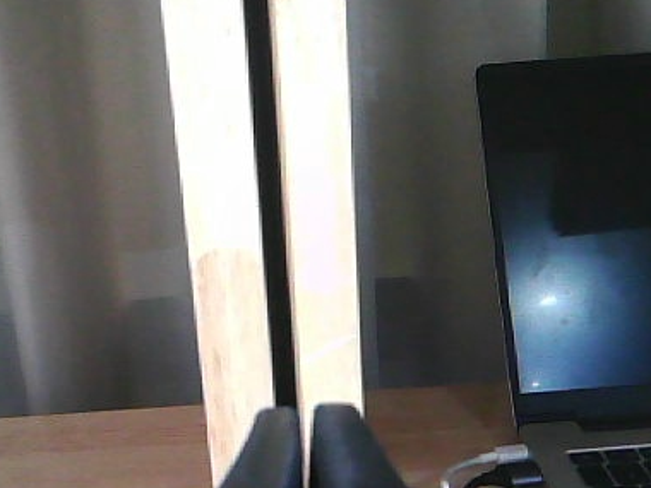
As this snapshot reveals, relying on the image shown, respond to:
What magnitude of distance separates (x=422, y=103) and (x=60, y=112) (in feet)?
0.817

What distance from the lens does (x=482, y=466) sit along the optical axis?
1.479ft

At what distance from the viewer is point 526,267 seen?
0.492 metres

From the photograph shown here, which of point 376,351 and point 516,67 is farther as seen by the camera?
point 376,351

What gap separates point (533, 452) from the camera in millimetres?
453

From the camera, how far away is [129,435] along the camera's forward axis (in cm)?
51.0

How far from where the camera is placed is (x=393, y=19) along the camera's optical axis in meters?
0.570

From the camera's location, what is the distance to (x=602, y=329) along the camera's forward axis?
1.602 ft

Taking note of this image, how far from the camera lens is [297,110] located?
0.669 feet

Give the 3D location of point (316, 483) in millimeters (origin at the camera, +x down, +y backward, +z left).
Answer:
(26, -93, 1)

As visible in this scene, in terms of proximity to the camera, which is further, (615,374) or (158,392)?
(158,392)

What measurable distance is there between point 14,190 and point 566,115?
1.214 feet

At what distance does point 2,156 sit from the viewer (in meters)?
0.581

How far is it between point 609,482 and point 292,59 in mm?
314

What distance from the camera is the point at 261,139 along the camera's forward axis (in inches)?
8.16

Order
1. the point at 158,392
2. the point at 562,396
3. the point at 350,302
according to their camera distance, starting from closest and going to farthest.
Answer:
the point at 350,302
the point at 562,396
the point at 158,392

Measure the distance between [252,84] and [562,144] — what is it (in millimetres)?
341

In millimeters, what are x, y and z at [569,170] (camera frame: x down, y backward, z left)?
(-43, -503, -143)

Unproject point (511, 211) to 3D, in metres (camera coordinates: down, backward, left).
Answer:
(-0.019, -0.497, -0.108)

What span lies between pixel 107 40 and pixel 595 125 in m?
0.324

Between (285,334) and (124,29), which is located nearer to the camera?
(285,334)

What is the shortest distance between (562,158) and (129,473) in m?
0.309

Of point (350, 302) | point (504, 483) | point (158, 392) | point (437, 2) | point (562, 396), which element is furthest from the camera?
point (158, 392)
